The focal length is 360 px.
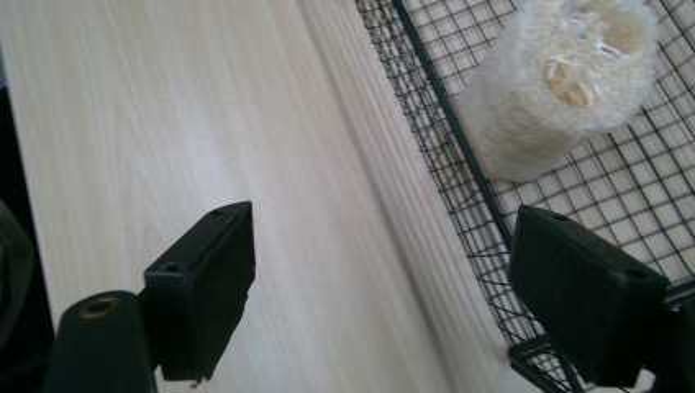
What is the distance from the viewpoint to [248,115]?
229mm

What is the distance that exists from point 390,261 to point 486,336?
0.214 ft

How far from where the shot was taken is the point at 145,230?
21.9 cm

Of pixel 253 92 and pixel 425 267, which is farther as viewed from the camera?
pixel 253 92

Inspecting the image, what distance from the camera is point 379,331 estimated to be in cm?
19.8

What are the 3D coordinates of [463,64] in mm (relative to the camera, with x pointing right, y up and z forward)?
(74, 84, 224)

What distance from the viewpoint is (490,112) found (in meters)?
0.155

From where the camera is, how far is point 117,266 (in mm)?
216

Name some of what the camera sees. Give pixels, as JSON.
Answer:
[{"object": "basket wire", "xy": [458, 148]}]

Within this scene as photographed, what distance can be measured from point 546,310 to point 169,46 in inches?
10.51

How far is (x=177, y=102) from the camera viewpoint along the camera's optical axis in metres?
0.235

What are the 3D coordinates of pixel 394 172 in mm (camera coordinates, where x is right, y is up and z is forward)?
(29, 15, 214)

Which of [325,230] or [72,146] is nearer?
[325,230]

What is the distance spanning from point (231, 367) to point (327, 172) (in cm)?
12.4

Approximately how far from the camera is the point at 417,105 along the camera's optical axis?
0.726 feet

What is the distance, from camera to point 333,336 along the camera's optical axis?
19.9 centimetres

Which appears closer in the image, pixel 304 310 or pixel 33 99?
pixel 304 310

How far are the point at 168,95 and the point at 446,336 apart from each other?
0.230m
